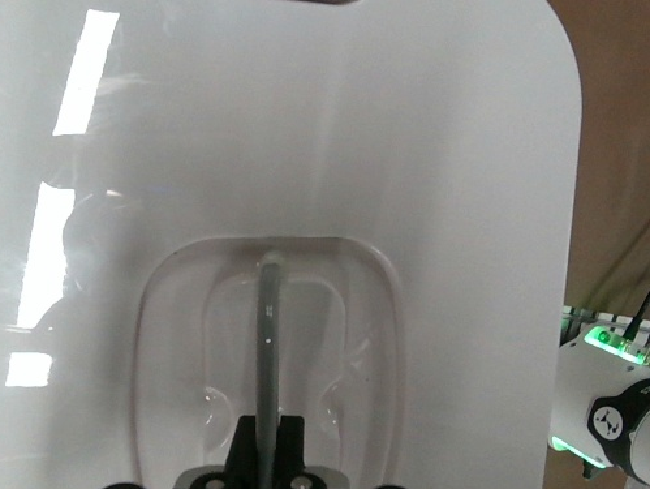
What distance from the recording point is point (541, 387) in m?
0.208

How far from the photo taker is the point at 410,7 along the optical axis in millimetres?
172

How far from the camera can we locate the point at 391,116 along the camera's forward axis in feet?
0.588

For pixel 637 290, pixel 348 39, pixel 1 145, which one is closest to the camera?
pixel 1 145

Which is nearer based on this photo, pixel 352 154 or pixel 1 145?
pixel 1 145

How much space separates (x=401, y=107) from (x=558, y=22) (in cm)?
6.4

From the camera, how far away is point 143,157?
160mm

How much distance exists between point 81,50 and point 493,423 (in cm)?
20.0

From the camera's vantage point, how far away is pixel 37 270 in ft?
0.506

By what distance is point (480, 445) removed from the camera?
0.205 meters

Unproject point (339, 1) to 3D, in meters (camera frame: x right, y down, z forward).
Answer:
(0.004, -0.079, 0.165)

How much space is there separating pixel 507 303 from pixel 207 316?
4.53 inches

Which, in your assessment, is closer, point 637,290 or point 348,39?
point 348,39

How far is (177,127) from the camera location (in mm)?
161

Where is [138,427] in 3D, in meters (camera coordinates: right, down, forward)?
(-0.065, 0.064, 0.171)

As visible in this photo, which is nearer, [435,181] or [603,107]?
[435,181]

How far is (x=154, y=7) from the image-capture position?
0.151 metres

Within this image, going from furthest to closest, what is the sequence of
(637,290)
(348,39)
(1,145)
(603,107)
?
(637,290), (603,107), (348,39), (1,145)

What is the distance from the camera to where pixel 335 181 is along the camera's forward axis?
0.179 meters

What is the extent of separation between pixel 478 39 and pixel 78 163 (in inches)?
5.55

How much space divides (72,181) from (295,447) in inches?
4.16

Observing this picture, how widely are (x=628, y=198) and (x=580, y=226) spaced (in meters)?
0.084

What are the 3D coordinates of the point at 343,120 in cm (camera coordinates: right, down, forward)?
(0.6, -4.2, 17.5)
